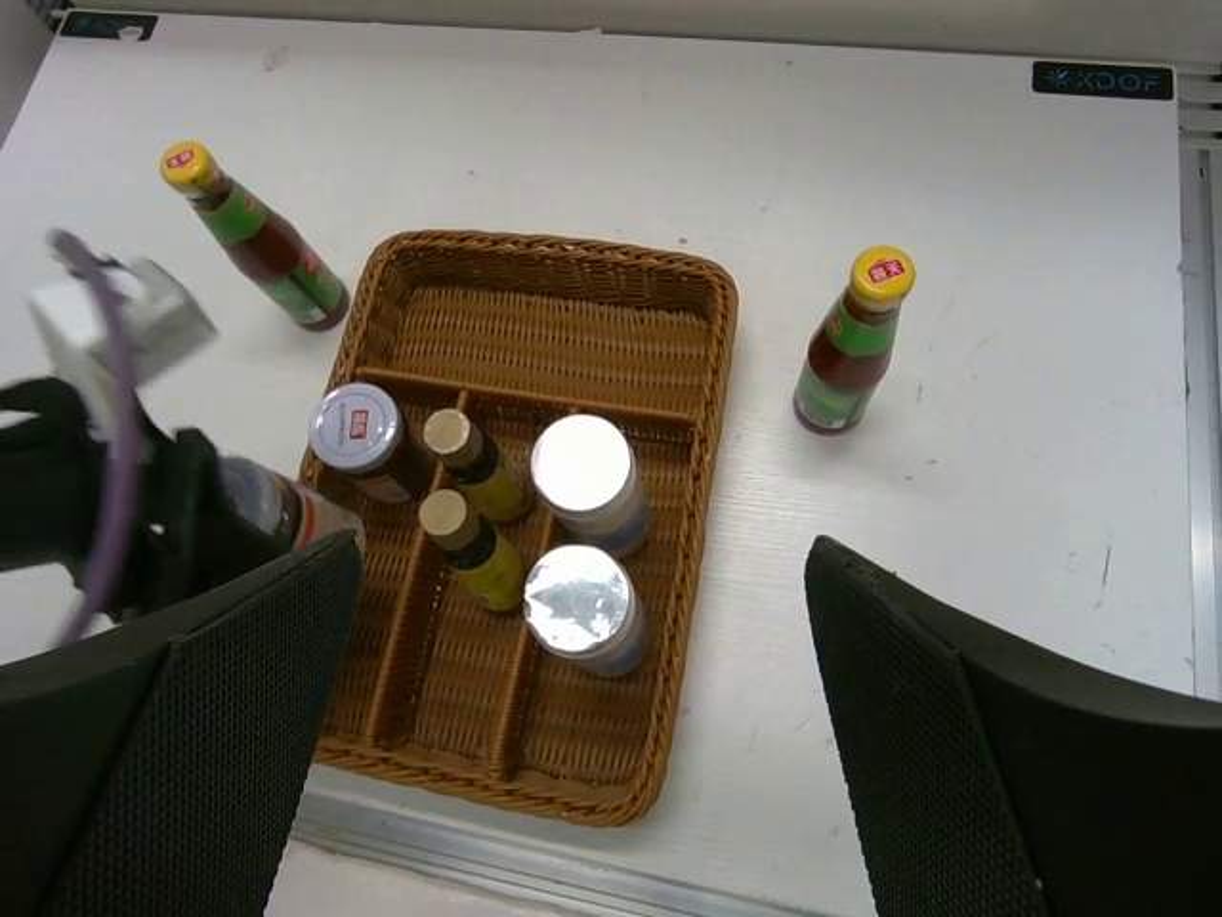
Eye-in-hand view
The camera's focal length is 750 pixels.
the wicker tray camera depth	0.618 metres
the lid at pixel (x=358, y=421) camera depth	0.501 metres
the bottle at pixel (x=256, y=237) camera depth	0.534 metres
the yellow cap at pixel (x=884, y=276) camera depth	0.396 metres
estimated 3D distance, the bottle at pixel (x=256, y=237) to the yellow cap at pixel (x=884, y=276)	0.429 metres
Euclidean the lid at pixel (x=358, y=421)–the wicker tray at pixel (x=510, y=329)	0.168 metres
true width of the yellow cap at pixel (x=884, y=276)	0.032 metres
